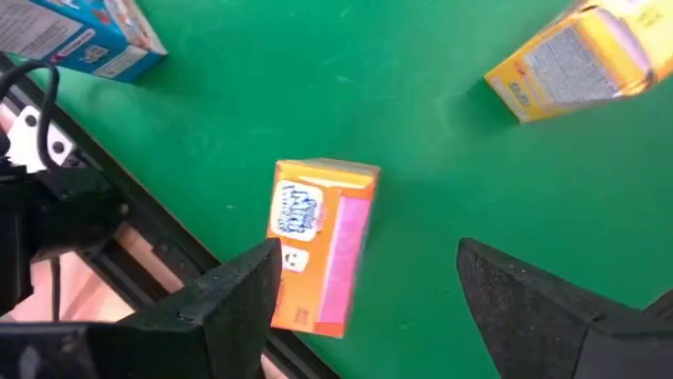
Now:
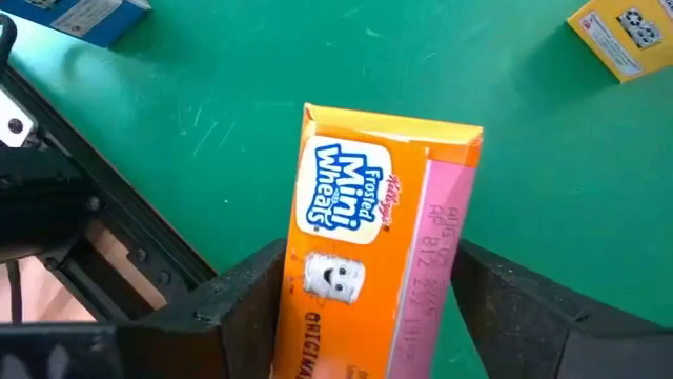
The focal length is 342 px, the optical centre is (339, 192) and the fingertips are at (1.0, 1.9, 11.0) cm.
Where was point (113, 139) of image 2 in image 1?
[135, 157]
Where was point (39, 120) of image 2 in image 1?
[77, 142]
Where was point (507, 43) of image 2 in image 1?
[443, 91]
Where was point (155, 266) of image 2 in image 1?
[174, 258]
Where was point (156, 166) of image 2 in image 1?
[172, 179]
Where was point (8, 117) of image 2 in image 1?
[53, 140]
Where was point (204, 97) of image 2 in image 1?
[210, 124]
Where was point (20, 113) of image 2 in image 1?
[62, 137]
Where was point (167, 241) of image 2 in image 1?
[183, 239]
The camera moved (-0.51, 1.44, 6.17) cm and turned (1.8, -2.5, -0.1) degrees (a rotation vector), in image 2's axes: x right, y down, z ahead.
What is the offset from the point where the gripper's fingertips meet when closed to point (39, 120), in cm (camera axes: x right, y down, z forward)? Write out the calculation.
In image 1: (77, 142)
Lens distortion: small
Corrected for the turn = (77, 142) rotated by (-1.8, 2.5, 0.1) degrees = (101, 154)
Shift in x = 101 - 39 = 62 px
Pixels from centre = 101 - 339 = -238 px
Depth = (focal length * move right - pixels from centre * move ahead) / shift = (342 * (-0.51) - (-238) * 6.17) / 62 = (-174.42 - (-1468.46)) / 62 = 1294.04 / 62 = 20.9 cm
Right of the camera: about -18.6 cm
Down from the camera: about -4.5 cm
From the fingertips = (right, down, depth) - fingertips = (-18.6, -4.5, 20.9) - (1.0, 1.9, 11.0) = (-19.6, -6.4, 9.9) cm
Would closing now pinch that exact spot? no
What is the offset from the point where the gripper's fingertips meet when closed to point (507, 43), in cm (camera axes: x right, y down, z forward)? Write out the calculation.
In image 1: (443, 91)
Lens distortion: small
Corrected for the turn = (443, 91) rotated by (-1.8, 2.5, 0.1) degrees = (459, 101)
Shift in y = 101 - 43 = 58 px
Pixels from centre = 101 - 192 = -91 px
Depth = (focal length * move down - pixels from centre * move ahead) / shift = (342 * 1.44 - (-91) * 6.17) / 58 = (492.48 - (-561.47)) / 58 = 1053.95 / 58 = 18.2 cm
Right of the camera: about 9.0 cm
Down from the camera: about -8.0 cm
From the fingertips = (right, down, depth) - fingertips = (9.0, -8.0, 18.2) - (1.0, 1.9, 11.0) = (8.0, -9.9, 7.2) cm
Would closing now pinch that exact spot? no
